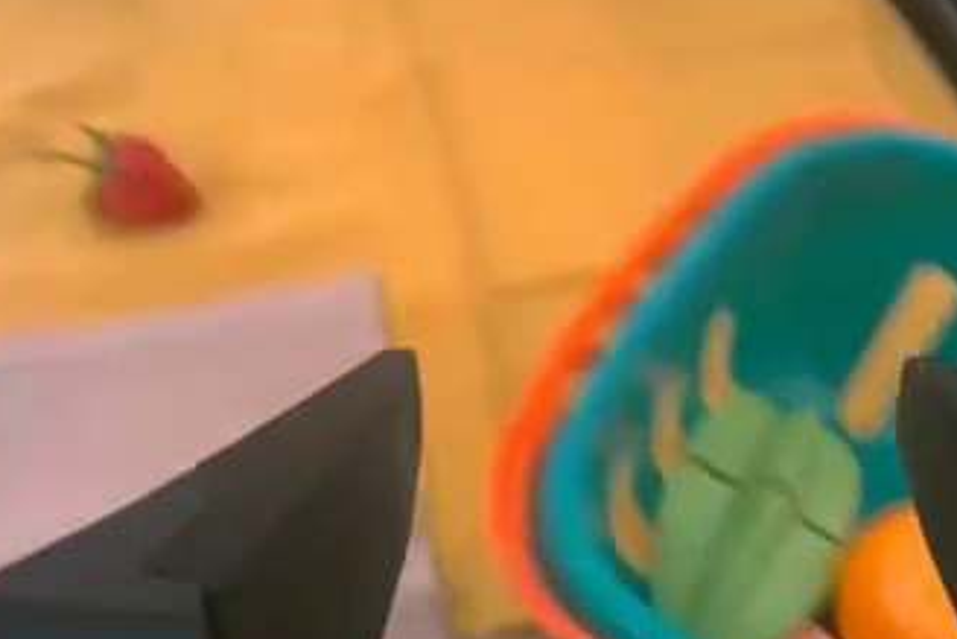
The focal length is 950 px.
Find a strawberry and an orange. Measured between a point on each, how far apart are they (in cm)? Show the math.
Strawberry: at (144, 196), depth ≈ 32.8 cm
Orange: at (897, 620), depth ≈ 23.3 cm
Gap in the image plane ≈ 25.2 cm
Depth gap = 32.8 − 23.3 = 9.5 cm
Straight-line distance = √(gap in the image plane² + depth gap²) = √(25.2² + 9.5²) = 26.9 cm
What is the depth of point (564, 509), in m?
0.19
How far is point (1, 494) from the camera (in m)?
0.28
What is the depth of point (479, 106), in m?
0.39
